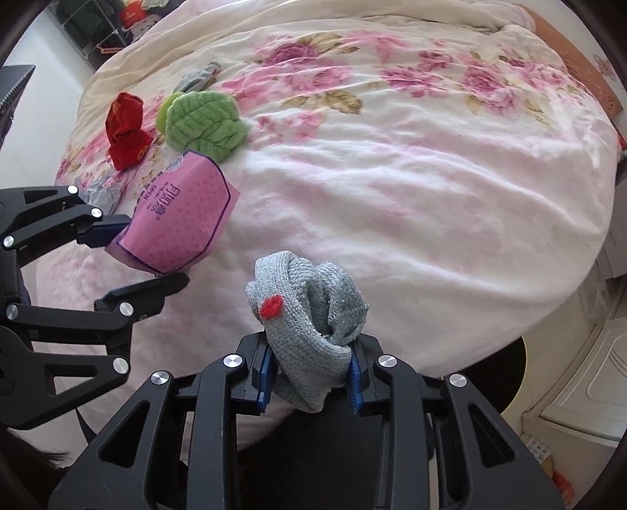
Is the surface at (485, 351) less than 100 mm out from the lens?
Answer: No.
Can you tell how far the surface at (466, 307) is from the camera in millimetres?
Answer: 169 mm.
If you stretched a string from the surface at (466, 307) straight to the surface at (465, 102), how long would it be in millimetres?
Answer: 248 mm.
Given the surface at (260, 129) and the surface at (149, 285), return the one closer to the camera.
Answer: The surface at (149, 285).
What is the depth value of the surface at (210, 89) in millimetres?
Answer: 280 mm.
Guess how far the surface at (457, 77) is from the lens. Give it in millimetres.
Answer: 229 mm.
Measure how far the surface at (210, 89) and the surface at (457, 77) are from each other. Give it in millimetres.
Answer: 374 mm.
is the surface at (465, 102) closer than 100 mm to the camera
Answer: No.
